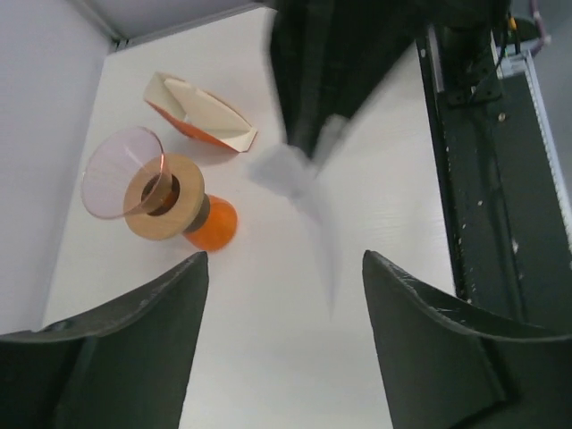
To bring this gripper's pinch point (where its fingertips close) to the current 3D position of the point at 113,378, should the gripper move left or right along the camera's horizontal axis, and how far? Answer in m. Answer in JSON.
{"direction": "left", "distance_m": 0.034}

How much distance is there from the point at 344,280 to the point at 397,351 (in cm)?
38.3

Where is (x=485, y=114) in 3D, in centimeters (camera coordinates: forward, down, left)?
(49.1, -14.5, -27.9)

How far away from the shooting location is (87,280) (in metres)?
0.64

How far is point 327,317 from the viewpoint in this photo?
476 mm

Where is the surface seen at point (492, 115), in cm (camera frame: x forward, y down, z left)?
(48.8, -14.3, -28.6)

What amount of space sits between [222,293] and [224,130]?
0.29m

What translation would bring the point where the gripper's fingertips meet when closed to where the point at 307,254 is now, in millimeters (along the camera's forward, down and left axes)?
(364, 37, -28)

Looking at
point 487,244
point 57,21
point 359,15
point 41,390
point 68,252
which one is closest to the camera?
point 41,390

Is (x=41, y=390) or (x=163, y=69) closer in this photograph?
(x=41, y=390)

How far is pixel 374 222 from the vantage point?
49.6 centimetres

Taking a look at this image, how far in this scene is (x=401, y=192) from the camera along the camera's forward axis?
0.50 metres

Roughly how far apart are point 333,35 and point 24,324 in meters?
0.76

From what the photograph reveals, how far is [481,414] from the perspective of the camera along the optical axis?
0.214ft

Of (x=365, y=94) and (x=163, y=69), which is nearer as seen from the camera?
(x=365, y=94)

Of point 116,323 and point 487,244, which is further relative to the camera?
point 487,244

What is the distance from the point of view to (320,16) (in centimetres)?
12.2

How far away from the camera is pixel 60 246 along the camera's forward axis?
685mm

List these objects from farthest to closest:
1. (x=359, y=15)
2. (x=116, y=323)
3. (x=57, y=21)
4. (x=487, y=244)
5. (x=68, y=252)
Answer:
(x=57, y=21) → (x=68, y=252) → (x=487, y=244) → (x=359, y=15) → (x=116, y=323)

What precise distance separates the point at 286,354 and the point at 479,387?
44.6 cm

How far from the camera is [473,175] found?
472mm

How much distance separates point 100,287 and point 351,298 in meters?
0.45

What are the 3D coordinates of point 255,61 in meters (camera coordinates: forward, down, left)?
(0.674, -0.302, 0.066)

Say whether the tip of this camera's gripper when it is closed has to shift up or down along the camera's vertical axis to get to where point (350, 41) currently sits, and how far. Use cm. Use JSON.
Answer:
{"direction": "up", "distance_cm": 8.2}

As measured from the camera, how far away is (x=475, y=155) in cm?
47.9

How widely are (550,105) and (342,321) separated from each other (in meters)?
0.40

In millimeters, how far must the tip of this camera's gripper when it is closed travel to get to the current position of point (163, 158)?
285
